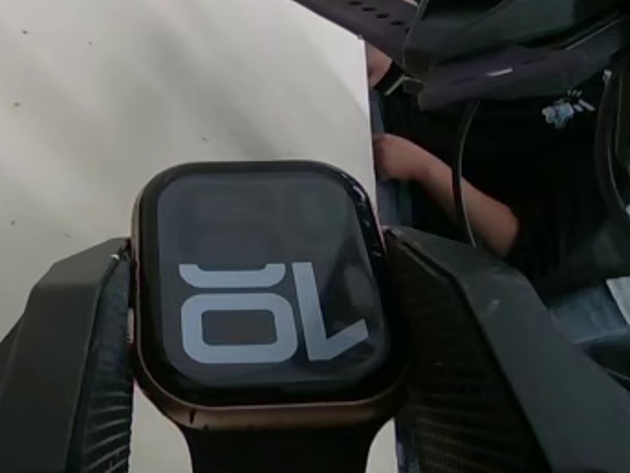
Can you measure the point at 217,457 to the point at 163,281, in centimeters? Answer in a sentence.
That's roughly 2.2 centimeters.
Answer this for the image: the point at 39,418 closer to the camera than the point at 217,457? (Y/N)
Y
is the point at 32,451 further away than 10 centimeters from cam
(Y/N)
N
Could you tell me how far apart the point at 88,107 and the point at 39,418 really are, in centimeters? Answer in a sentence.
I get 17.1 centimeters.
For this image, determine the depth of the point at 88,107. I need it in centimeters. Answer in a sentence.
I'd say 21.5 centimeters.
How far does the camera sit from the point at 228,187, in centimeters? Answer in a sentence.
I'd say 10.3 centimeters.
